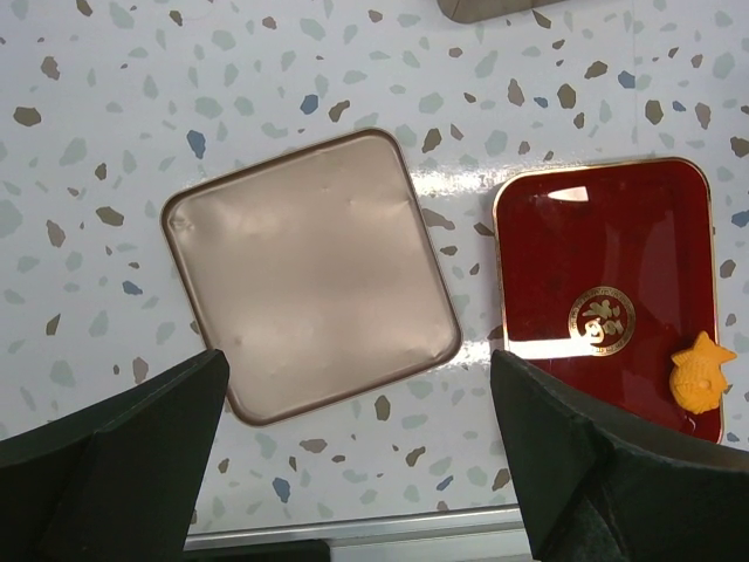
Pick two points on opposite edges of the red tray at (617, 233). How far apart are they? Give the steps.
Actual size ≈ 16.0 cm
Edge pixels: (503, 309), (714, 298)
Size in the image = √((714 − 503)² + (309 − 298)²) = 211 px
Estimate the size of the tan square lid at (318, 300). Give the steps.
Actual size ≈ 18.7 cm
Edge pixels: (271, 160), (351, 394)
Size in the image = √((351 − 271)² + (394 − 160)²) = 247 px
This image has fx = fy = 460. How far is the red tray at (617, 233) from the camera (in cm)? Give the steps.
Distance from the camera = focal length × actual size / size in the image = 460 × 16.0 / 211 = 34.9 cm
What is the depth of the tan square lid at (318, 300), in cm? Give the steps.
Distance from the camera = focal length × actual size / size in the image = 460 × 18.7 / 247 = 34.8 cm
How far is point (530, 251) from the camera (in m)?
0.353
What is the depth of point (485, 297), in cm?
35.6
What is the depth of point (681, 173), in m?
0.342
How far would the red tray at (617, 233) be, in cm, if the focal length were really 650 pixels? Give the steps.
Distance from the camera = focal length × actual size / size in the image = 650 × 16.0 / 211 = 49.3 cm
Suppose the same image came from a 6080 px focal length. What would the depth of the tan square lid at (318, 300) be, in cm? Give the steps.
Distance from the camera = focal length × actual size / size in the image = 6080 × 18.7 / 247 = 460.3 cm
